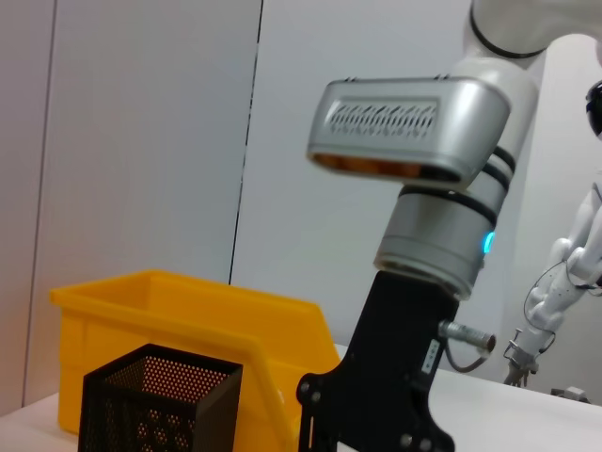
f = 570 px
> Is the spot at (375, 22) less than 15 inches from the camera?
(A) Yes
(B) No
(B)
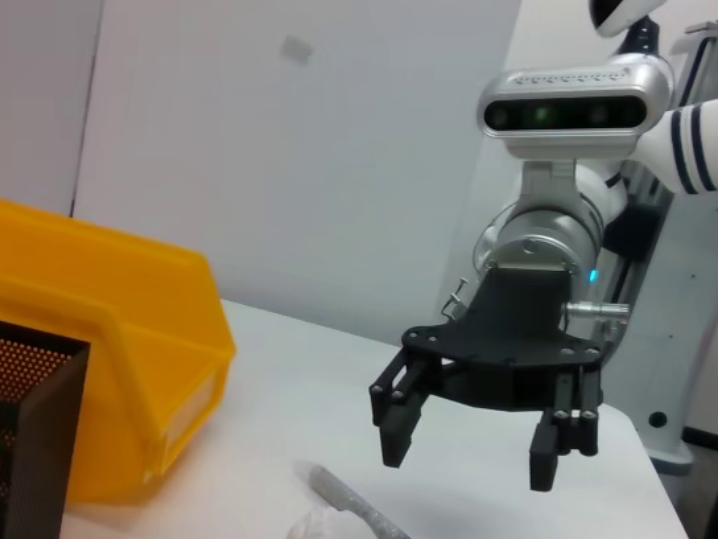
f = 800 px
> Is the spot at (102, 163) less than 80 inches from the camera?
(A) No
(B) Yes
(B)
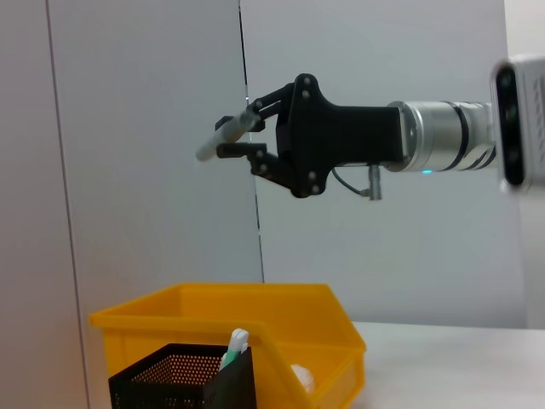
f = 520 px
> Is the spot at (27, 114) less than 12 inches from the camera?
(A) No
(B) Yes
(A)
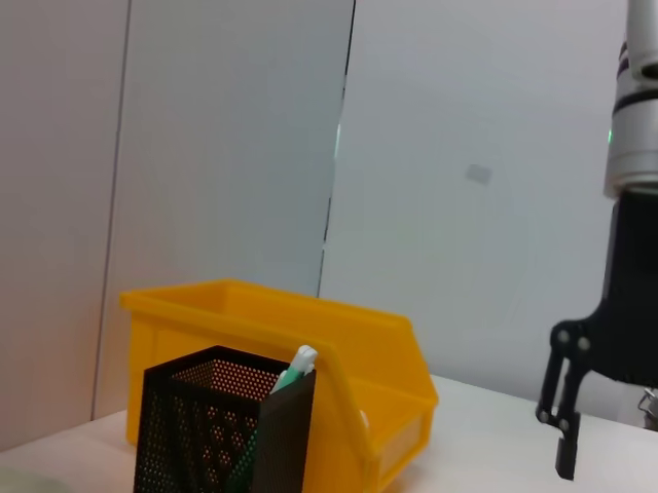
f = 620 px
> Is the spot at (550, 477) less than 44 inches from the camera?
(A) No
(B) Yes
(B)
